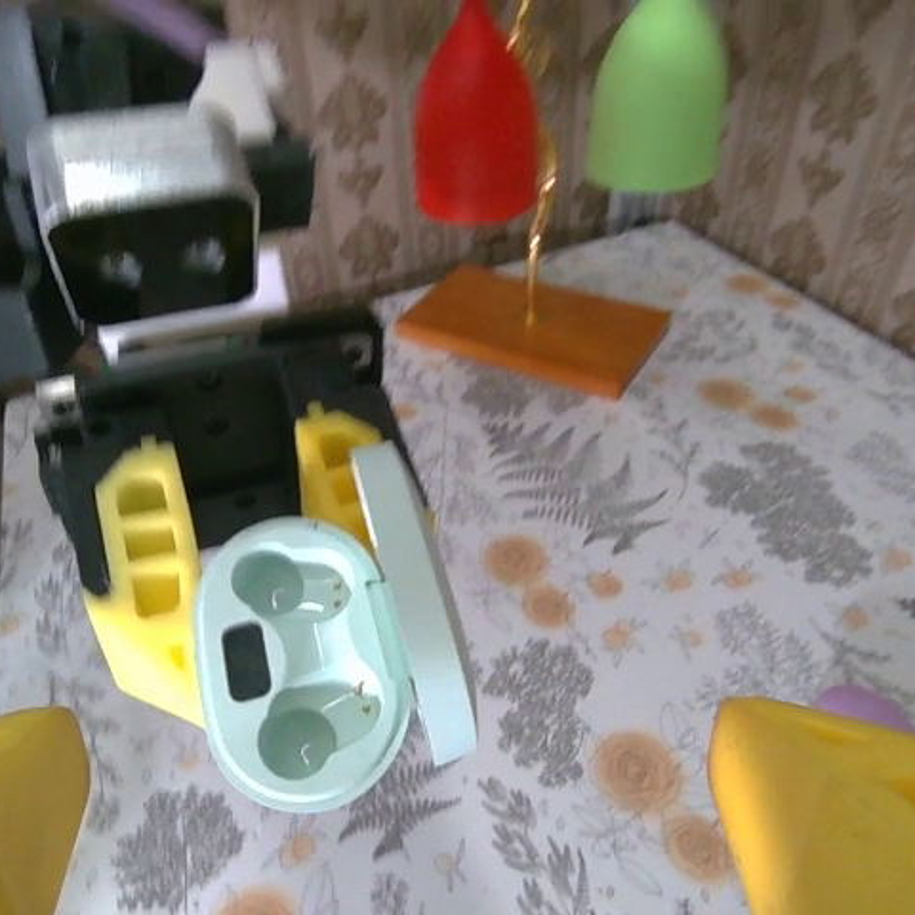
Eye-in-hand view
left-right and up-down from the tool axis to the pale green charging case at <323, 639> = 0.6 inches left and 1.0 inches down.
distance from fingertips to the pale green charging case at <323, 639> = 2.3 inches.
